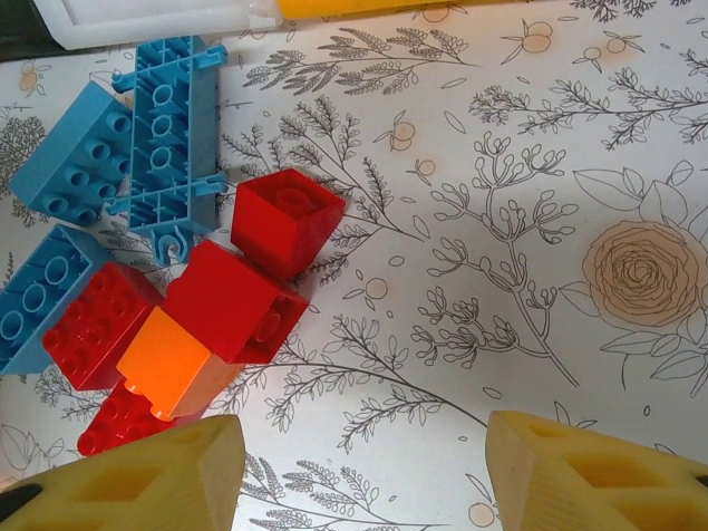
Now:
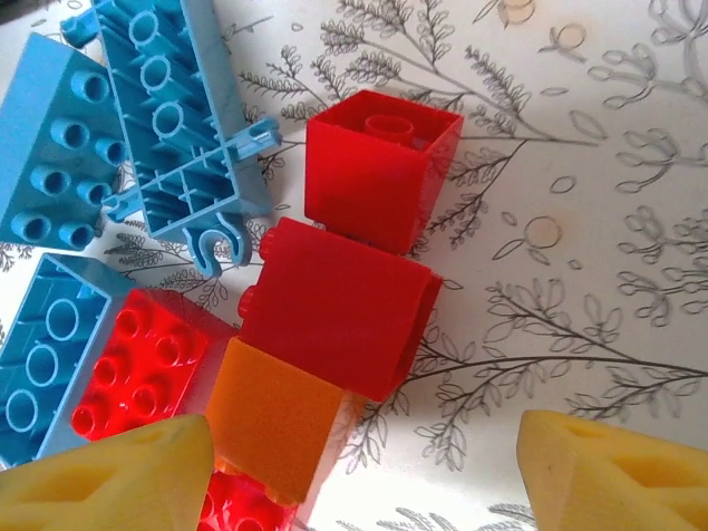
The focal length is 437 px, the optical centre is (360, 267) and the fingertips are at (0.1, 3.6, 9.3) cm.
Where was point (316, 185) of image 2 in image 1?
[238, 225]
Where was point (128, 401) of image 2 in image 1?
[84, 334]
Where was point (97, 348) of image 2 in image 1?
[74, 295]
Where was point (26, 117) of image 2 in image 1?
[71, 133]
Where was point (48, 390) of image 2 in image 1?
[33, 315]
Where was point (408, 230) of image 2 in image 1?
[285, 266]
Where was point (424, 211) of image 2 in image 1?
[305, 257]
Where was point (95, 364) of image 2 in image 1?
[69, 304]
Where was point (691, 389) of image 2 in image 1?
[435, 410]
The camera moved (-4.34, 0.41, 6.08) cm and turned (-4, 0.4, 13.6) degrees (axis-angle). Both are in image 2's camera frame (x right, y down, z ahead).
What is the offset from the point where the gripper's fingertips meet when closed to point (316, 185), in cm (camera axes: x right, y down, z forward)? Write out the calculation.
In image 1: (238, 225)
Lens distortion: small
Corrected for the turn = (238, 225) rotated by (4, -0.4, -13.6) degrees = (224, 225)
Parallax in x = 224 − 316 = -92 px
Pixels from centre = 224 − 360 = -136 px
Depth = (focal length × move right − pixels from centre × move ahead) ÷ parallax = (437 × (-4.34) − (-136) × 6.08) ÷ (-92) = (-1896.58 − (-826.88)) ÷ (-92) = -1069.7 ÷ (-92) = 11.6 cm
Right of the camera = (x − centre x) × depth ÷ focal length = (316 − 360) × 11.6 ÷ 437 = -1.2 cm
Down from the camera = (y − centre y) × depth ÷ focal length = (185 − 267) × 11.6 ÷ 437 = -2.2 cm
From the fingertips = (right, down, depth) − fingertips = (-1.2, -2.2, 11.6) − (0.1, 3.6, 9.3) = (-1.3, -5.8, 2.3) cm
If I closed now, would that point be between the fingertips? no
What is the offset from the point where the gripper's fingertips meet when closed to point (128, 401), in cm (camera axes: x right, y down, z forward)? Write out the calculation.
In image 1: (84, 334)
Lens distortion: small
Corrected for the turn = (84, 334) rotated by (4, -0.4, -13.6) degrees = (103, 366)
Parallax in y = 366 − 401 = -35 px
Pixels from centre = 366 − 267 = 99 px
Depth = (focal length × move down − pixels from centre × move ahead) ÷ parallax = (437 × 0.41 − 99 × 6.08) ÷ (-35) = (179.17 − 601.92) ÷ (-35) = -422.75 ÷ (-35) = 12.1 cm
Right of the camera = (x − centre x) × depth ÷ focal length = (128 − 360) × 12.1 ÷ 437 = -6.4 cm
Down from the camera = (y − centre y) × depth ÷ focal length = (401 − 267) × 12.1 ÷ 437 = 3.7 cm
From the fingertips = (right, down, depth) − fingertips = (-6.4, 3.7, 12.1) − (0.1, 3.6, 9.3) = (-6.5, 0.1, 2.8) cm
If I closed now, would that point be between the fingertips? no
